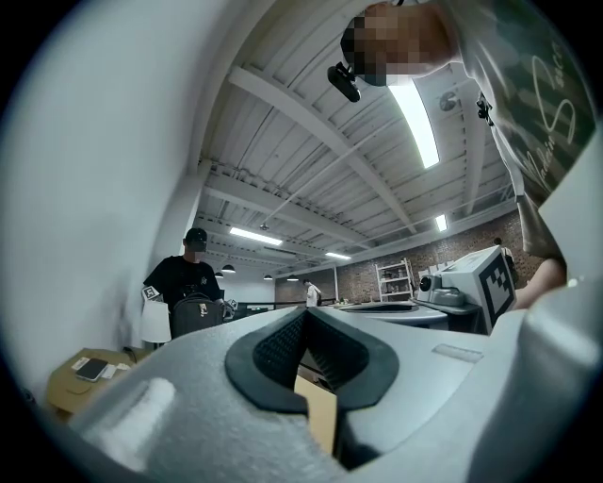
The scene depth at the surface at (382, 146) is 1.64 metres.
Of the surface at (242, 164) and the standing person near (192, 274), the shallower in depth is the standing person near (192, 274).
The camera is separated from the surface at (371, 178) by 1.87 metres.
The picture puts the surface at (188, 305) at a depth of 0.65 metres.
The z-distance from the camera to the surface at (173, 200) is 1.29 metres.
From the viewpoint of this photo, the surface at (388, 134) is 1.45 metres away.
The surface at (359, 239) sits 4.31 metres from the camera.
